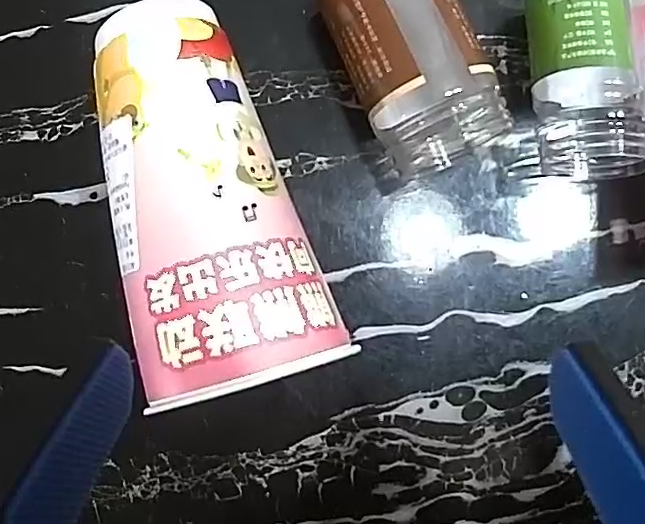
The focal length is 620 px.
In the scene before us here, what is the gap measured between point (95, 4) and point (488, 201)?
0.24 meters

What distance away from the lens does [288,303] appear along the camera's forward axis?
217mm

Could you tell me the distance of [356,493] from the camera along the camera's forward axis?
288 mm

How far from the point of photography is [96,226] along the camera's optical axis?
297 millimetres

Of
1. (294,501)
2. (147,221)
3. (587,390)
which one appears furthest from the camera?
(294,501)

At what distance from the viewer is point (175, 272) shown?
8.44 inches

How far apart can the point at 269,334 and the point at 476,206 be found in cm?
13.8

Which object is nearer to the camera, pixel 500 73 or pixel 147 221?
pixel 147 221

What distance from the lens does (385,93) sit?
248mm

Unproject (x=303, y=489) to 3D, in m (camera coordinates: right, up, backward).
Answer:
(-0.010, -0.112, -0.288)

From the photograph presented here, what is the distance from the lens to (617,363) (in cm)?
29.1

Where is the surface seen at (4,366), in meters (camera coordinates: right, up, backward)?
(-0.167, -0.060, -0.292)

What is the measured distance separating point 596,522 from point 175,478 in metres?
0.22

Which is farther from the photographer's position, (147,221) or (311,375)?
(311,375)

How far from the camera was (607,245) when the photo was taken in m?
0.29

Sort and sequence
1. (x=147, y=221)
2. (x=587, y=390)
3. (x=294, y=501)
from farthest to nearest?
(x=294, y=501) → (x=147, y=221) → (x=587, y=390)

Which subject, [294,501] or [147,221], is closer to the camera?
[147,221]

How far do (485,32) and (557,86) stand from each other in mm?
69

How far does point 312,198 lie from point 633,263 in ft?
0.56

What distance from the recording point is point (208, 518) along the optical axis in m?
0.29

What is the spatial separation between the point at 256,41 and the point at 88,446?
0.25 metres

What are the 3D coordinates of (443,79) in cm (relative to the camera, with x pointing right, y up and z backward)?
(4.9, 7.4, -23.9)

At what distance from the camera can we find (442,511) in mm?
287
